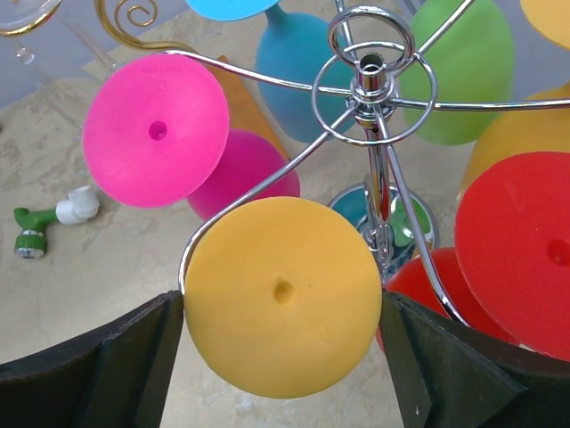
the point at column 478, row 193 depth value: 5.4 inches
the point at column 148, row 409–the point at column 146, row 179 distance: 4.1 inches
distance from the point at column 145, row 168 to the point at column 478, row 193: 5.6 inches
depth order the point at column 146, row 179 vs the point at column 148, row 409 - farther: the point at column 146, row 179
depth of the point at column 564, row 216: 5.2 inches
